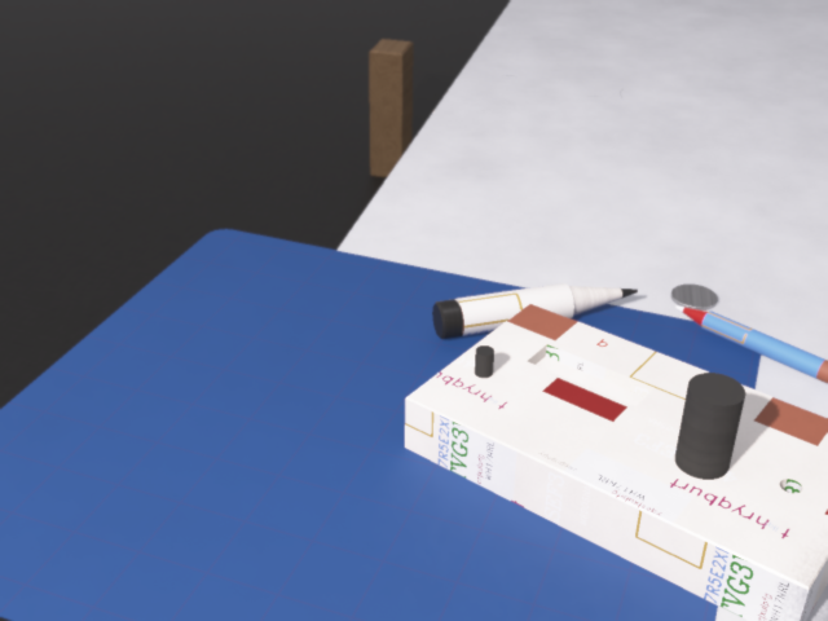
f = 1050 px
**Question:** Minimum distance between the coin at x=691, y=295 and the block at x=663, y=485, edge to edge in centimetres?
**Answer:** 7.5 cm

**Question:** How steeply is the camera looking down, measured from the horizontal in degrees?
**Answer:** 32 degrees

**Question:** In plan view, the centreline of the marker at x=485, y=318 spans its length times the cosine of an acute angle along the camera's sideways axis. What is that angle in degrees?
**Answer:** 17 degrees

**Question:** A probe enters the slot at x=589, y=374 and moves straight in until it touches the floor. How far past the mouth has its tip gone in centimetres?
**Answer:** 0.6 cm

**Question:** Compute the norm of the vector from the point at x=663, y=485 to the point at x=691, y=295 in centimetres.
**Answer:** 16.8 cm

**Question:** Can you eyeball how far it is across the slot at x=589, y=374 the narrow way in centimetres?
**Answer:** 1.5 cm

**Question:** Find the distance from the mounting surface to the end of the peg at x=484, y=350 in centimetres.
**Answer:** 1.0 cm

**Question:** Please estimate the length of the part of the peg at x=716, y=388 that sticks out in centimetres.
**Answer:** 3.1 cm

